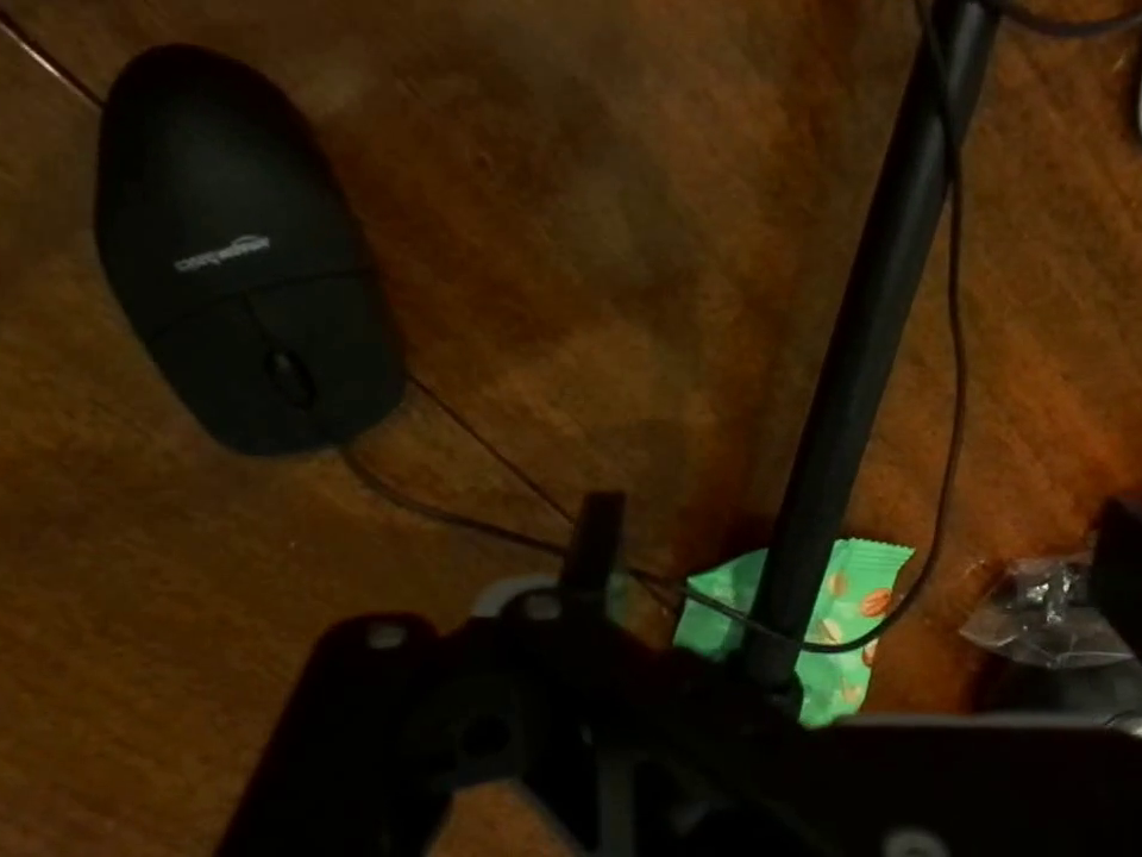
To drag the black mouse toward the centre of the photo, which way should it be pulled, left or right? Right.
Leave the leftmost of the two items and take the other. Which one gets taken, the black mouse or the green packet at column 853, row 605? The green packet.
